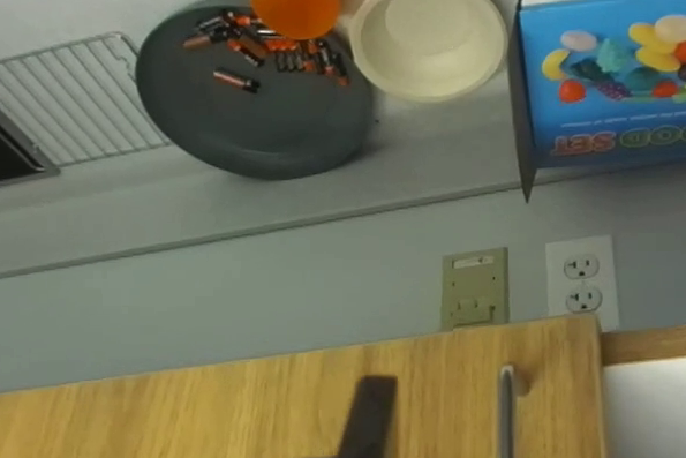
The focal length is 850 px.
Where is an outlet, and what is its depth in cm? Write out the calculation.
Position in the image: (578, 258)
Edge pixels: (547, 286), (616, 283)
Apparent size = sqrt((616 - 547)^2 + (286 - 283)^2) = 69 px
Physical size ≈ 6.7 cm
Distance from the camera = focal length * physical size / apparent size = 850 * 6.7 / 69 = 82.5 cm
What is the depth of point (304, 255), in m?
0.960
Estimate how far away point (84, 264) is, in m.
1.065
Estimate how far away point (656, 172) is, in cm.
86.5
